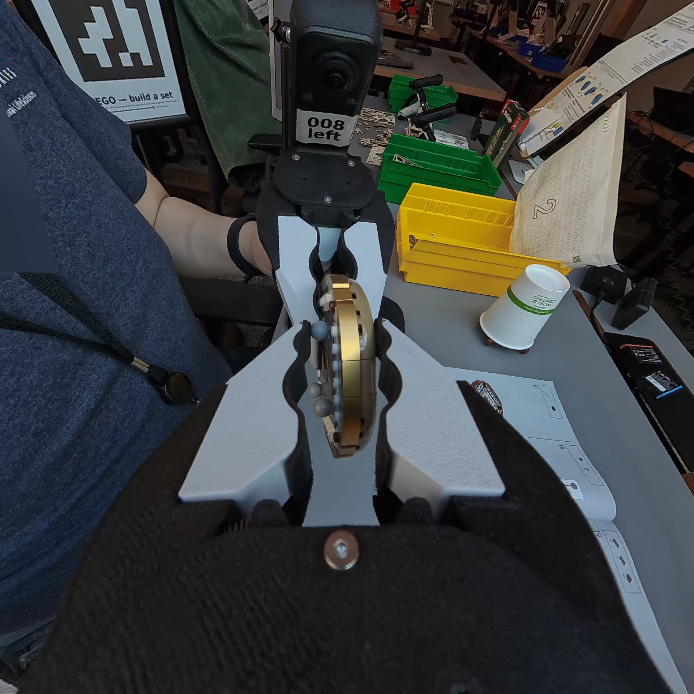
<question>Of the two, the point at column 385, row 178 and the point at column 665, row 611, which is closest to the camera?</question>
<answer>point at column 665, row 611</answer>
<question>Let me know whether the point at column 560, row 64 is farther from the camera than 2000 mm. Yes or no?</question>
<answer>Yes.</answer>
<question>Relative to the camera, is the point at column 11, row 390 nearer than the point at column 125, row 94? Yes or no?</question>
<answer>Yes.</answer>
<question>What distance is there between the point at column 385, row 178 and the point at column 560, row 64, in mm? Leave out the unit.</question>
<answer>3946</answer>
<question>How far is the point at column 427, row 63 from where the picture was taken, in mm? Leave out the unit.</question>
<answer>1663</answer>
